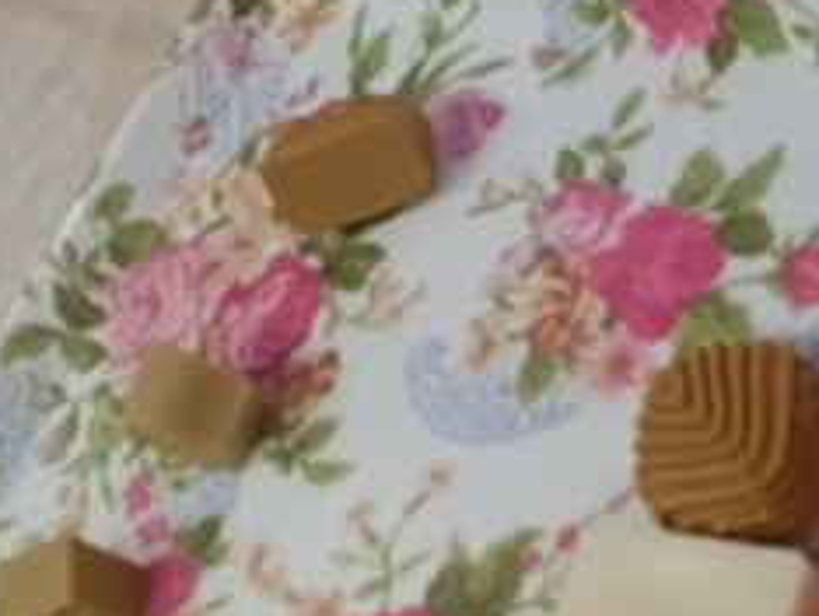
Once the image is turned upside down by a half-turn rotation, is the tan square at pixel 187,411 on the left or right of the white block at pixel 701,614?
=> right
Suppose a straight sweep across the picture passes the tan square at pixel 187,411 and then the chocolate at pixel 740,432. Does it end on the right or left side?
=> right
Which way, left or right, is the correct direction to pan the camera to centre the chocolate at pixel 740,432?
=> right
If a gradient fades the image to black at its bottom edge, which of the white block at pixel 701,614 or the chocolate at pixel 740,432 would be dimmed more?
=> the white block
